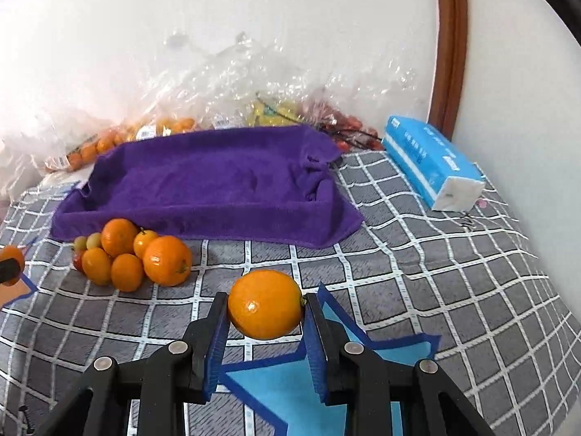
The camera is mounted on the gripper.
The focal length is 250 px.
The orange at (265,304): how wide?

approx. 32mm

